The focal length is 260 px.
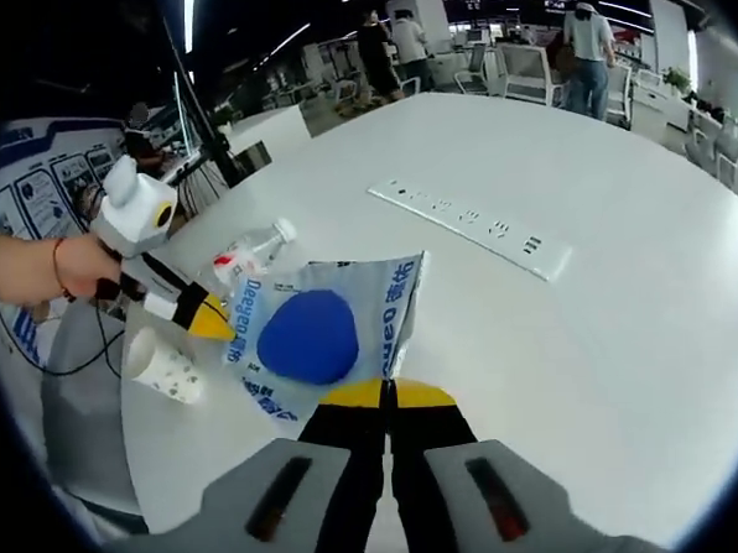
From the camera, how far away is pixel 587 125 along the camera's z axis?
0.377 metres

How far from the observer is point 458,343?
0.196 meters

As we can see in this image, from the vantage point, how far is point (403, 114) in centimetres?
65.9

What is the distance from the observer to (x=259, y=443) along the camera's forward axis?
18.0 centimetres

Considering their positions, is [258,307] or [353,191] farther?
[353,191]

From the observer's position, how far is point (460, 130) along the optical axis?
1.542 feet

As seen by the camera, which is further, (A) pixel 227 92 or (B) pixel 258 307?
(A) pixel 227 92

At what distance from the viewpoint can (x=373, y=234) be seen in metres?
0.316

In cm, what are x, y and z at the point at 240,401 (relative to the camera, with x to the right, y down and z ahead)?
(-12.6, 12.4, 21.3)

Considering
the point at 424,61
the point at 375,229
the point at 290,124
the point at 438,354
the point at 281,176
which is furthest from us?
the point at 424,61

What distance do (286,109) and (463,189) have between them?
1.972 metres

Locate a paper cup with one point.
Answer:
(164, 366)

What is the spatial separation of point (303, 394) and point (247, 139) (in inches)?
78.34

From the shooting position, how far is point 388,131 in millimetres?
568

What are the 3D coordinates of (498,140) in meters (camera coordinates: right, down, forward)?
(0.243, -0.255, 0.401)

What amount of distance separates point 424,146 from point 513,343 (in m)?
0.408

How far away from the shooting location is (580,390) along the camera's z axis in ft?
0.432

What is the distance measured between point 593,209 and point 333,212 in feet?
1.202

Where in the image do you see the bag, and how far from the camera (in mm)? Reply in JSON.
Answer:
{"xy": [325, 332], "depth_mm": 165}
